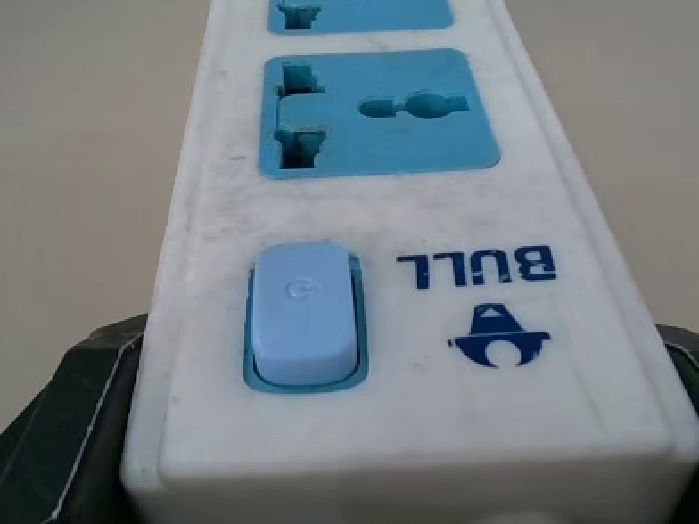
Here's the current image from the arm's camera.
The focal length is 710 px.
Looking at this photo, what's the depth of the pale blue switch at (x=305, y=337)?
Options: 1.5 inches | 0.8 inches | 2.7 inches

2.7 inches

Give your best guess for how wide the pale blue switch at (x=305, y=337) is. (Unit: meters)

0.010 meters

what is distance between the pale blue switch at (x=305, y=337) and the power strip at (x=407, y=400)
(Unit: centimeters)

1.1 centimeters

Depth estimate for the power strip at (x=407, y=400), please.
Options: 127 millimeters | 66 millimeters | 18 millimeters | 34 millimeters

66 millimeters

